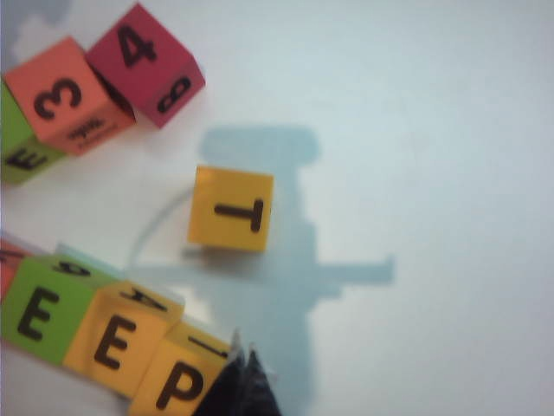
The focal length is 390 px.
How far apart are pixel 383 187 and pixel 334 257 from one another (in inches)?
2.63

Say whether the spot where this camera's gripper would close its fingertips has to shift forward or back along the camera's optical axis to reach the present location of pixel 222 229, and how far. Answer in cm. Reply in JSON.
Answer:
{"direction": "forward", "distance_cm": 15.6}

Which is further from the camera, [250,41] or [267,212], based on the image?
[250,41]

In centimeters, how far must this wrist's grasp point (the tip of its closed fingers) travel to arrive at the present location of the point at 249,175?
16.9

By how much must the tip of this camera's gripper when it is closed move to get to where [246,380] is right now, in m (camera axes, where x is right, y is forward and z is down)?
(0.001, -0.010, 0.000)

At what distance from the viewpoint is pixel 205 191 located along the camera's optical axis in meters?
0.253

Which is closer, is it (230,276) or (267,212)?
(267,212)

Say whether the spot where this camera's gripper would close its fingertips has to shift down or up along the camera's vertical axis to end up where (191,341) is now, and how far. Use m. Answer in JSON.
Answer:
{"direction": "down", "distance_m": 0.053}

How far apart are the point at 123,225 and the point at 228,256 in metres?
0.083

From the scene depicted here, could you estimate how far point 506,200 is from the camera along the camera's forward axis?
1.012 ft

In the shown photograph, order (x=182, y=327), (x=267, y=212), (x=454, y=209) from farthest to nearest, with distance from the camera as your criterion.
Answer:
(x=454, y=209) → (x=182, y=327) → (x=267, y=212)

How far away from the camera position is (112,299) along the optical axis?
0.248m

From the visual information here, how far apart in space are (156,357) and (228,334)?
64mm

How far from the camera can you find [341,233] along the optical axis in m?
0.304

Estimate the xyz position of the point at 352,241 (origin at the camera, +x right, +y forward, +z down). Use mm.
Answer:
(55, 304, 27)

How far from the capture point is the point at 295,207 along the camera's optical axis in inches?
11.97

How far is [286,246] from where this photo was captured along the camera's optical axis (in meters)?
0.302

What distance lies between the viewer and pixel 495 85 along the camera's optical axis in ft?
1.026

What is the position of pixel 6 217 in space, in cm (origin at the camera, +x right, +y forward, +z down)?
(-20.8, 29.8, 0.8)

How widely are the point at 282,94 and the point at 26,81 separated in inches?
6.83

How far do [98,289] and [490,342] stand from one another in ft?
0.935

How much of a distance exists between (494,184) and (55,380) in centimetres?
36.4

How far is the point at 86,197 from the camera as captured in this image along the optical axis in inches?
11.81

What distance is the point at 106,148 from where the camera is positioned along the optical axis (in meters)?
0.302

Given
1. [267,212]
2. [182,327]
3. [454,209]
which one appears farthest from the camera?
[454,209]

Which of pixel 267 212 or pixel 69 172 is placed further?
pixel 69 172

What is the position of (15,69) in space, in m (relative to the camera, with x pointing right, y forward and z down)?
(-0.171, 0.253, -0.088)
